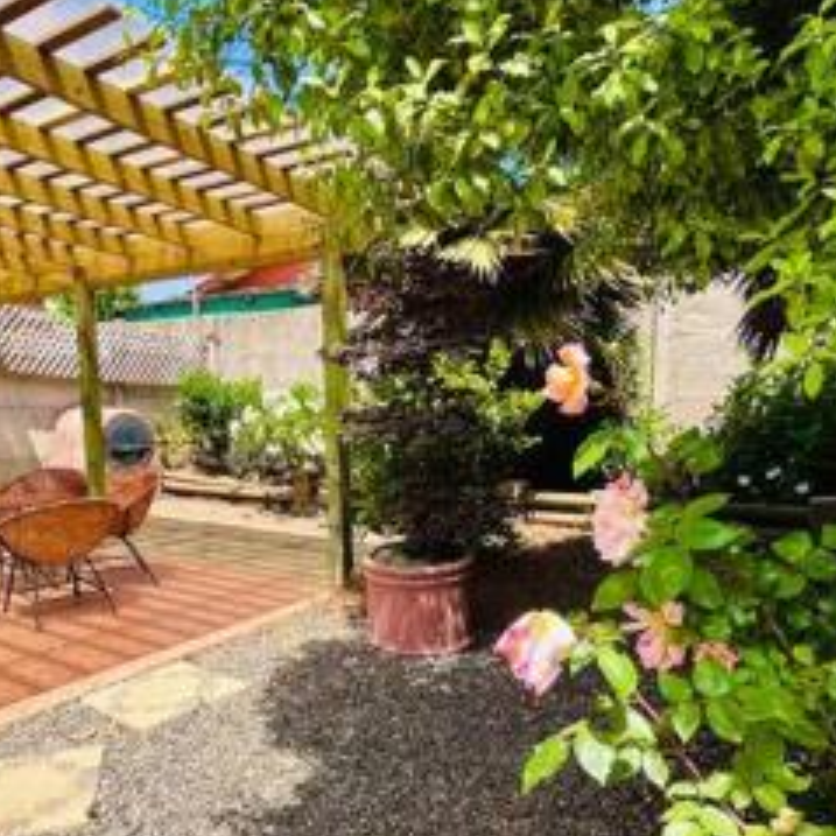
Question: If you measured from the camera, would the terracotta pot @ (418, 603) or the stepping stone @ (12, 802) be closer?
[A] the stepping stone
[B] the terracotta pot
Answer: A

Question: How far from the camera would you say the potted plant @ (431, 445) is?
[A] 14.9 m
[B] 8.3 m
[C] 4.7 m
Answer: C

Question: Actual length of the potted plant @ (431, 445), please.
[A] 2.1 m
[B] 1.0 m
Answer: A

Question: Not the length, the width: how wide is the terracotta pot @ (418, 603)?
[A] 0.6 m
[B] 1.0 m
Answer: A

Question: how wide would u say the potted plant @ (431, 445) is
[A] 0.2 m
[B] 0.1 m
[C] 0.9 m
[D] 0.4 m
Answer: C

